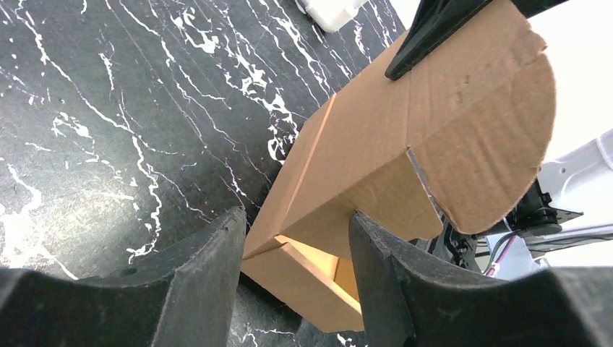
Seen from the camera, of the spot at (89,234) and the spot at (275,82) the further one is the spot at (275,82).
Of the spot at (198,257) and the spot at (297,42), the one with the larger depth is the spot at (297,42).
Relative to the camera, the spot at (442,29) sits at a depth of 155 millimetres.
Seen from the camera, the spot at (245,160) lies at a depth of 263 millimetres.
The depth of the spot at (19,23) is 184 millimetres.
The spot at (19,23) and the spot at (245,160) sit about 164 millimetres from each other.
